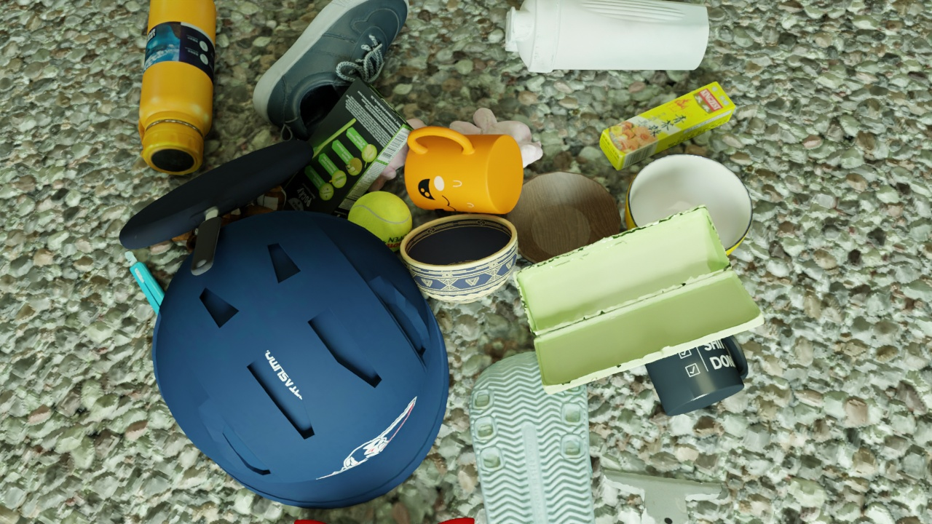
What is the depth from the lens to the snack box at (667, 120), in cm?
73.7
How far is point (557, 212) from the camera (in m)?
0.674
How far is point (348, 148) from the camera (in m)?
0.689
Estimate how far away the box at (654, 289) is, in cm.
58.9
